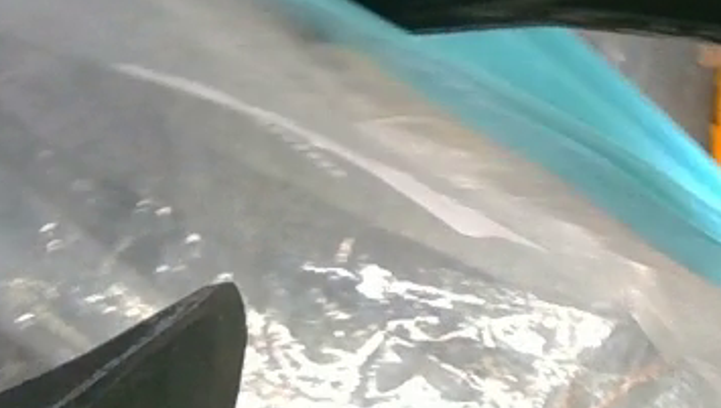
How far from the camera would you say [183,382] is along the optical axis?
0.410 ft

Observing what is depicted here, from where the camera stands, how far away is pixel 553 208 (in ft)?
1.083

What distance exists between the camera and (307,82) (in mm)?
305

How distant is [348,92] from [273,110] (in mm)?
27

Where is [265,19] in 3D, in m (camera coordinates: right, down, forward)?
(-0.030, -0.062, 0.302)

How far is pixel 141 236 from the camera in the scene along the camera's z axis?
28.6cm

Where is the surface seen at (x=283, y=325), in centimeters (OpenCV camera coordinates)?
(-2.4, 4.0, 29.6)

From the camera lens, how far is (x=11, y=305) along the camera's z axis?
0.274 metres

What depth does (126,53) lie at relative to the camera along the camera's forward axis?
0.288m

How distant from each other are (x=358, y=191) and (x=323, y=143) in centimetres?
2.0

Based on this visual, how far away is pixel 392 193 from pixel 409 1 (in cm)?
21.7

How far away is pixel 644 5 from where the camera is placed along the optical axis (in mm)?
92

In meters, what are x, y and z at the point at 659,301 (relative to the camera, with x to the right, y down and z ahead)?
(0.121, 0.039, 0.342)

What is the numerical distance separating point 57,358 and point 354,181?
10.6cm

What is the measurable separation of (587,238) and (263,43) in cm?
14.1

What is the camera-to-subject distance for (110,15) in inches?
11.32

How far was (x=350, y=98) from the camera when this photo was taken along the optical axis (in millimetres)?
309

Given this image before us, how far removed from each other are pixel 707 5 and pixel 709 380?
0.963 feet
